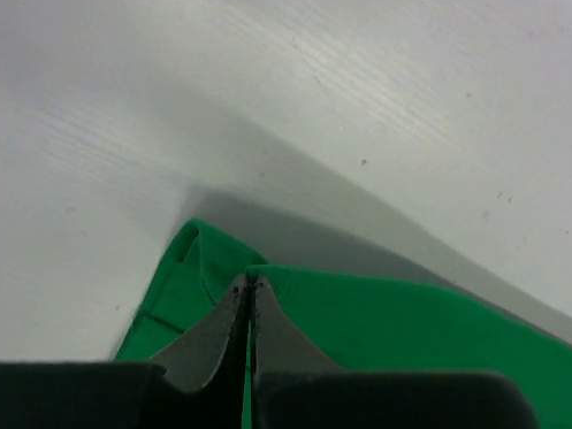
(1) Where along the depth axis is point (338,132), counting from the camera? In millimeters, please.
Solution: Around 235 mm.
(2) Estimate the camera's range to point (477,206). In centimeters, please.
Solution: Around 26.4 cm.
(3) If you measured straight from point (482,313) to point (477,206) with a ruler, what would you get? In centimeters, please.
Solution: Around 7.0 cm.
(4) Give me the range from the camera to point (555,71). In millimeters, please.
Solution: Around 243 mm.
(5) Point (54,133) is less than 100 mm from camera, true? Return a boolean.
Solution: False
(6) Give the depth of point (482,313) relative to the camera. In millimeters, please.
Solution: Around 282 mm.
